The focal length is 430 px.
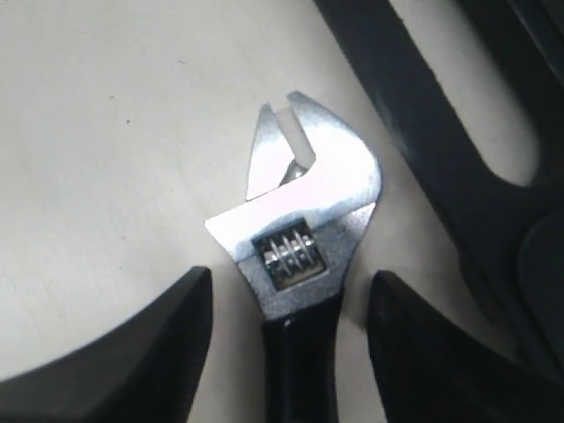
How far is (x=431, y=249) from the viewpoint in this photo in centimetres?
12.5

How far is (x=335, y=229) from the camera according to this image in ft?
0.396

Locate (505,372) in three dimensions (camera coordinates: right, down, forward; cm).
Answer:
(3.7, 2.9, 7.2)

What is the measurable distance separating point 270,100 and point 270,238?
0.041 meters

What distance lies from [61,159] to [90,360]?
7.8 cm

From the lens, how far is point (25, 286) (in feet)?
0.417

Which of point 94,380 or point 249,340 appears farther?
point 249,340

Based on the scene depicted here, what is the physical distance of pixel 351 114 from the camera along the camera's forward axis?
0.424ft

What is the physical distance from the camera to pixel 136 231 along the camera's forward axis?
12.8 cm

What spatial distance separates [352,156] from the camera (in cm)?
12.3

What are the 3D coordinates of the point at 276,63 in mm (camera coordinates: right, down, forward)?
(-1, -39, 131)

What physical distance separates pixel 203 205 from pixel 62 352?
0.060 meters

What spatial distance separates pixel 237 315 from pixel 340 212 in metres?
0.042

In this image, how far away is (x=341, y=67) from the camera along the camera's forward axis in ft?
0.428

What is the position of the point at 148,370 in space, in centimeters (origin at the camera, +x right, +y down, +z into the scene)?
(-2.1, 2.8, 7.0)

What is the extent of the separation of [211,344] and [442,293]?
6.8 centimetres

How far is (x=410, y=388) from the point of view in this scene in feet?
0.291

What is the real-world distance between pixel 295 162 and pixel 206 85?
36 millimetres

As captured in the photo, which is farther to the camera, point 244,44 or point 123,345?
point 244,44

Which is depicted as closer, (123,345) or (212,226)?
(123,345)

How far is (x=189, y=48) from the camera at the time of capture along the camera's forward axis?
0.433 feet
